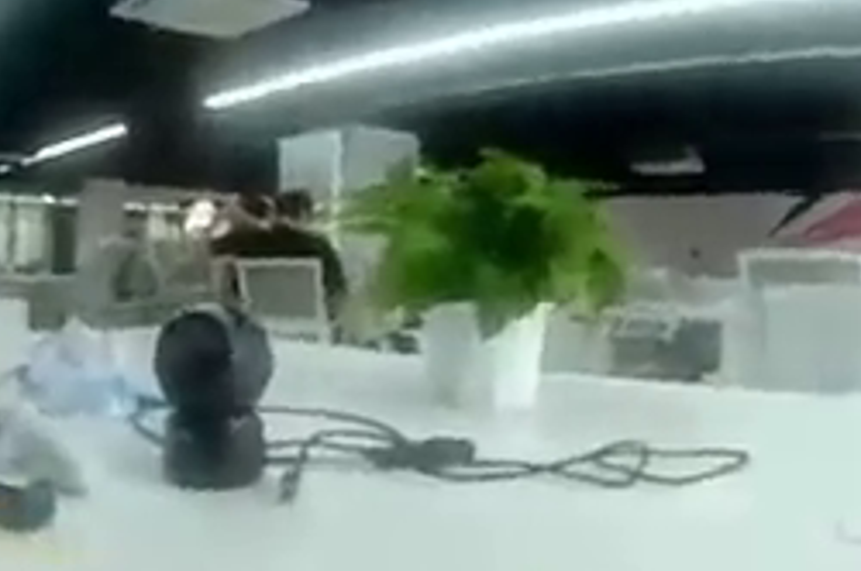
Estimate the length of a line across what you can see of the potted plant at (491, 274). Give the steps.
Physical span ≈ 26.0 cm
Edges: (410, 316), (601, 220)
Apparent span = √((601 - 410)² + (316 - 220)²) = 214 px
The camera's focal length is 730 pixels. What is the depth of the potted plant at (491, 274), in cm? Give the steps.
Distance = focal length × physical span / apparent span = 730 × 26.0 / 214 = 88.7 cm
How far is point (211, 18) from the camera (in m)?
4.38
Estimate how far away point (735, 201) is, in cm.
493.7
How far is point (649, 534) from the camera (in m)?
0.45
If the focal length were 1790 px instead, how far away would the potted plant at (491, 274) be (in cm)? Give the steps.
Distance = focal length × physical span / apparent span = 1790 × 26.0 / 214 = 217.5 cm
